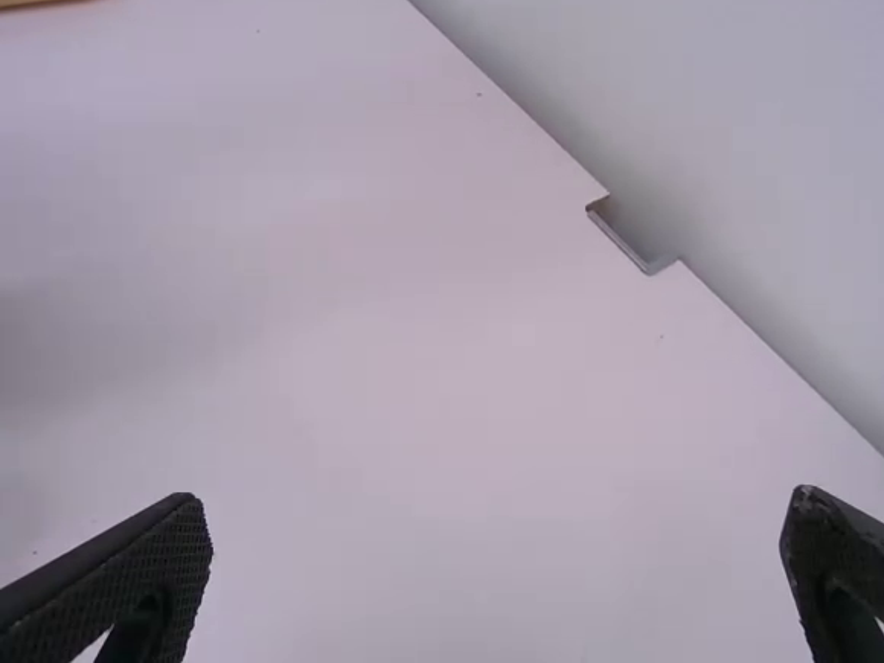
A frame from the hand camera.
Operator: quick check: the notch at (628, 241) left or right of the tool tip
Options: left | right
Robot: right
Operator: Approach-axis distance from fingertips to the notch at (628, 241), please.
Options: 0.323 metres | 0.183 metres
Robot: 0.323 metres
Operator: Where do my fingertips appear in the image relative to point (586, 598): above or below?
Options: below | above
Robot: above
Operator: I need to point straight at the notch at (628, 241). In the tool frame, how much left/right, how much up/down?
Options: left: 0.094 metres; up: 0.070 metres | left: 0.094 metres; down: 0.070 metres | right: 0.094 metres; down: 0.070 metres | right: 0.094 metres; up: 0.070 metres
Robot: right: 0.094 metres; down: 0.070 metres
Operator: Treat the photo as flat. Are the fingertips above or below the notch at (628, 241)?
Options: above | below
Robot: below
